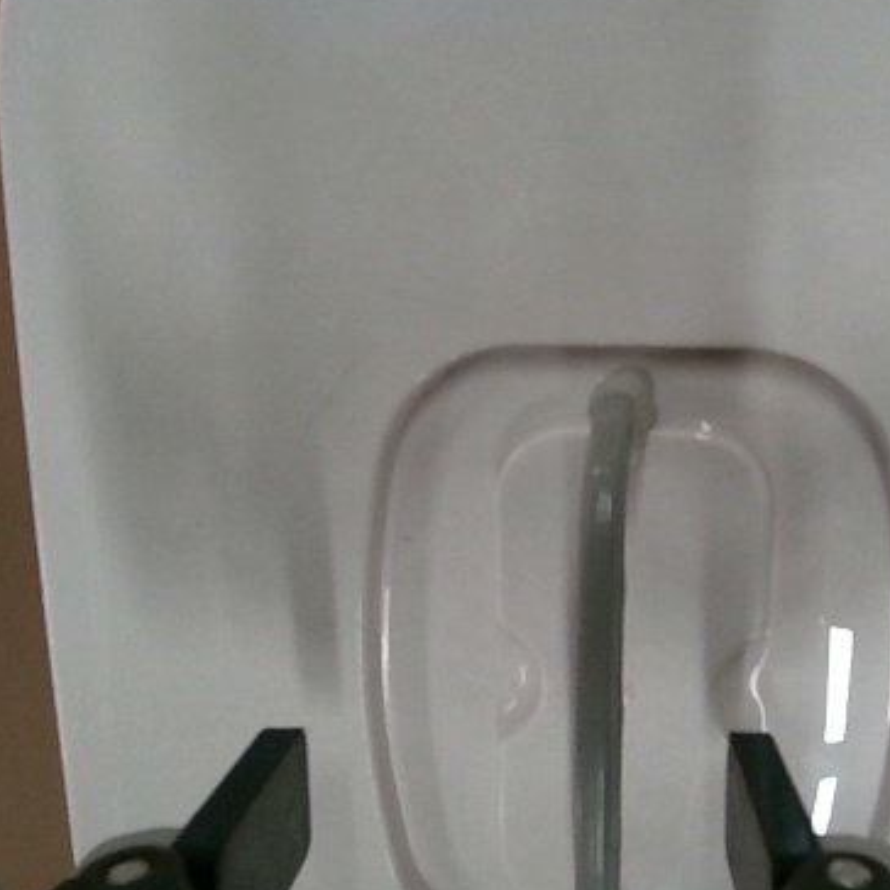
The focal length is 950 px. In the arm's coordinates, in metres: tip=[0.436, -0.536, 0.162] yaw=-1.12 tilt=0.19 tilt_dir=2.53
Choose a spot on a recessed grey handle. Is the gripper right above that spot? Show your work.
Recessed grey handle: at (612, 651)
Going straight down, the gripper lands at: (549, 719)
Gap right in the image ≈ 0.012 m
Gap up in the image ≈ 0.016 m
Image right, in the arm's axes = (cos(yaw), sin(yaw)) = (cos(-1.12), sin(-1.12)) = (0.436, -0.900)
Image up, in the arm's axes = (-sin(yaw), cos(yaw)) = (0.900, 0.436)
Move = gap right · image right + gap up · image up = 0.012 · (0.436, -0.900) + 0.016 · (0.900, 0.436) = (0.020, -0.004) m
New position = tip + move = (0.436, -0.536) + (0.020, -0.004) = (0.456, -0.540) m
Distance to move = √(0.020² + (-0.004)²) = 0.02040 m
Lined up (within 0.02 m)? 0.02040 ≥ 0.02, so no
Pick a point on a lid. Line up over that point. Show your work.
Lid: at (517, 162)
Going straight down, the gripper lands at: (549, 719)
Gap right in the image ≈ -0.004 m
Gap up in the image ≈ 0.110 m
Image right, in the arm's axes = (cos(yaw), sin(yaw)) = (cos(-1.12), sin(-1.12)) = (0.436, -0.900)
Image up, in the arm's axes = (-sin(yaw), cos(yaw)) = (0.900, 0.436)
Move = gap right · image right + gap up · image up = -0.004 · (0.436, -0.900) + 0.110 · (0.900, 0.436) = (0.097, 0.052) m
New position = tip + move = (0.436, -0.536) + (0.097, 0.052) = (0.533, -0.484) m
Distance to move = √(0.097² + 0.052²) = 0.110 m
Lined up already (within 0.02 m)? 0.110 ≥ 0.02, so no
